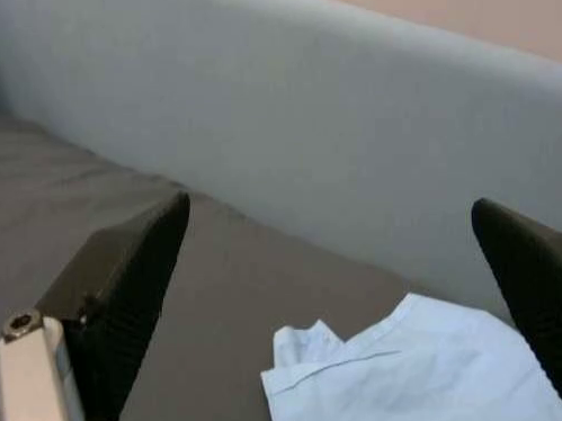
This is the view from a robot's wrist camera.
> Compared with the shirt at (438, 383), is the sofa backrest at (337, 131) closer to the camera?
nope
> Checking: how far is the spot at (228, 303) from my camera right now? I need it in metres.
I'd estimate 0.56 m.
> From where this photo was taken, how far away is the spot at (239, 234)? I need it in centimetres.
Depth: 72 cm.
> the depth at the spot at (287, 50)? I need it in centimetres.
I'd estimate 72 cm.
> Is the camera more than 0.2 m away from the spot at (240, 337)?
yep
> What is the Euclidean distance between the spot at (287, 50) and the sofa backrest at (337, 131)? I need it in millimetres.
I'd say 154 mm.
